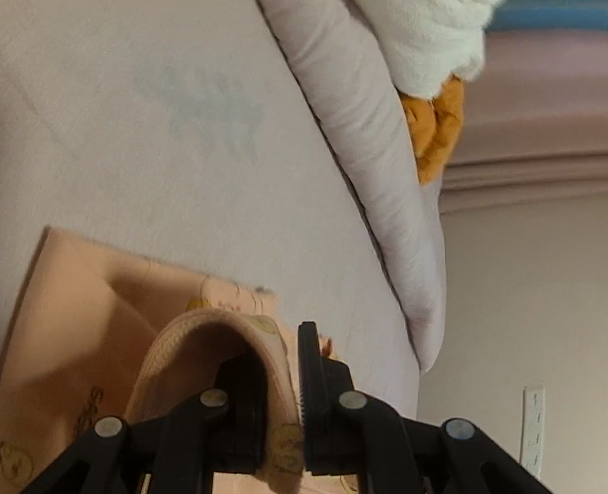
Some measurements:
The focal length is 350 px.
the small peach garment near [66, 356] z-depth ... 91 mm
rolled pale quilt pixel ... [347, 103]
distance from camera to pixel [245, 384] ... 87 mm
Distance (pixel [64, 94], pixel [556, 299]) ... 1436 mm
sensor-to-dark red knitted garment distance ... not in the image
